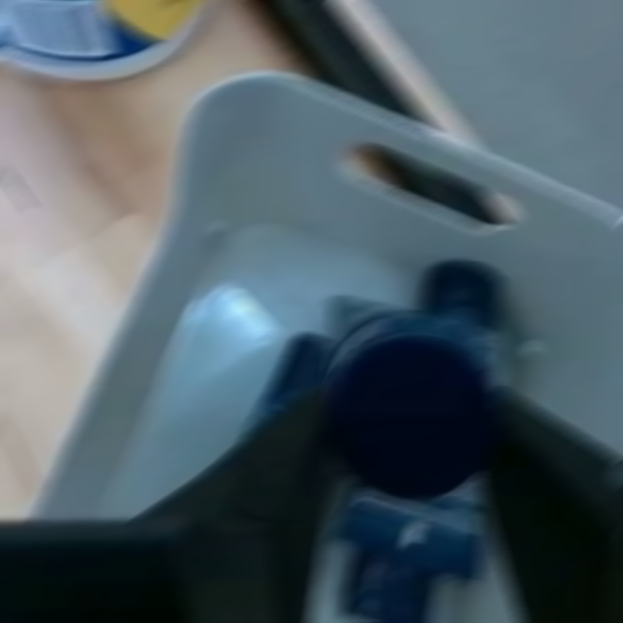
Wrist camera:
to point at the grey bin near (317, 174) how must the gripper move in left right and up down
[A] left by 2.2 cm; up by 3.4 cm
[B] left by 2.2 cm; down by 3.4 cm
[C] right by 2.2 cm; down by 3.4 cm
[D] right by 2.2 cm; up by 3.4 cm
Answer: A
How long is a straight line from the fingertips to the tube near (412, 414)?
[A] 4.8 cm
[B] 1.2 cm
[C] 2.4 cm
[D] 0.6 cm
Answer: C
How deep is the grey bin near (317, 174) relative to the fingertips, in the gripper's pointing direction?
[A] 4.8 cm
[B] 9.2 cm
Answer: B
